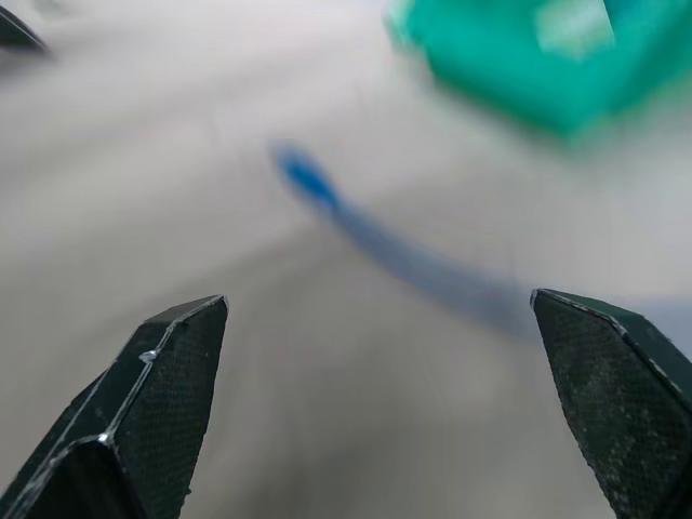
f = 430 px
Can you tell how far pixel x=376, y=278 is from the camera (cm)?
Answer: 14.1 cm
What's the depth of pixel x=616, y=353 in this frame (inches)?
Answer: 2.7 in
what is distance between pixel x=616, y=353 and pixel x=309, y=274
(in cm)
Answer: 9.4 cm
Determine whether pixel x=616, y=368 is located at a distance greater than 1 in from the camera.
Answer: yes
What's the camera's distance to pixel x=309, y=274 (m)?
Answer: 0.144 m
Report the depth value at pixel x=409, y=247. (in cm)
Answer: 15.2 cm
